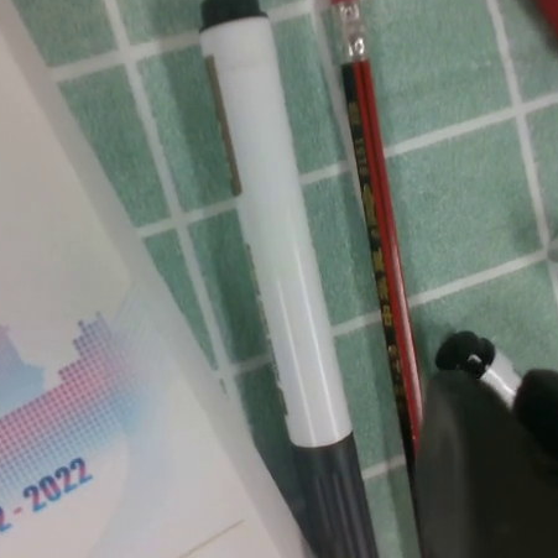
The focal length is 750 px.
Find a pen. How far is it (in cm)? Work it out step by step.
Pixel: (275, 274)
Opposite edges: (256, 281), (319, 268)
Apparent span = sqrt((319 - 256)**2 + (281 - 268)**2) = 64 px
Actual span ~ 1.4 cm
Distance = focal length * actual span / apparent span = 750 * 1.4 / 64 = 16.4 cm
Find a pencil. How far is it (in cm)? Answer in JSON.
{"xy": [375, 210], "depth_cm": 17.6}
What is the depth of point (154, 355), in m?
0.15
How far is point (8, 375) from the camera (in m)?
0.15
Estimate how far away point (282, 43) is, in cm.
17.3
